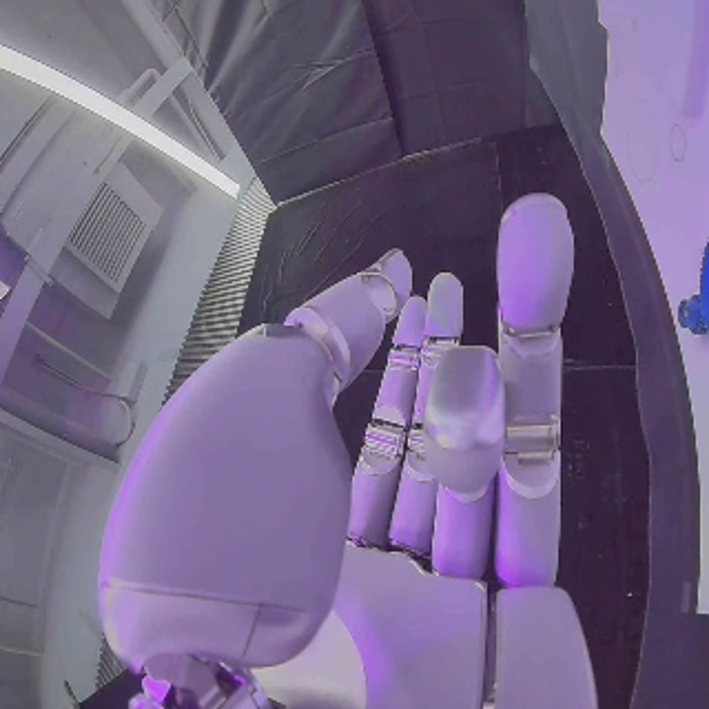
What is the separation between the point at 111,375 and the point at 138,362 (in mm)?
213

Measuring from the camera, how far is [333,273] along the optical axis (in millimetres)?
1052

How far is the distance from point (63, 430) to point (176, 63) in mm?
2137

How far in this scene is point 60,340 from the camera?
1166mm

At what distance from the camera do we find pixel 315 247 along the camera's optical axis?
3.816 feet

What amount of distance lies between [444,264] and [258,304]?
2.357 ft

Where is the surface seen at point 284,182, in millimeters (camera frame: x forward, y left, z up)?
(1381, 337, 689)

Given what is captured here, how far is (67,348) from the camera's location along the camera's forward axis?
3.890 feet

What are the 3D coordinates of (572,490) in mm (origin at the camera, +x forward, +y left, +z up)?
(570, -513, -244)

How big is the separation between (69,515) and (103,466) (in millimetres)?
320

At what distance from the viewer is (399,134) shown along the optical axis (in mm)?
1121

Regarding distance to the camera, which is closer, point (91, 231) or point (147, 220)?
point (91, 231)

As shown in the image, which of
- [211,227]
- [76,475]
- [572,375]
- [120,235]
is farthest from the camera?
[211,227]

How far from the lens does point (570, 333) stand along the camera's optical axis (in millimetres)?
687

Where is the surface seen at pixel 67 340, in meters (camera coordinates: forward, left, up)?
(1.201, 1.599, 0.088)

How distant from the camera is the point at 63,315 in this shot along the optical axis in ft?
3.874

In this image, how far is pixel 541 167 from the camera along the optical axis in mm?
865

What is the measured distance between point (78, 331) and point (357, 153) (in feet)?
5.539

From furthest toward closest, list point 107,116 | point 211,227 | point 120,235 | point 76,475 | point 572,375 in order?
point 211,227 → point 120,235 → point 76,475 → point 107,116 → point 572,375

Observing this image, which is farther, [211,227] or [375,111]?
[211,227]

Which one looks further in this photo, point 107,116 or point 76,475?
point 76,475

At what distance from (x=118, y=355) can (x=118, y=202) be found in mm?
766

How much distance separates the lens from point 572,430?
2.031 ft
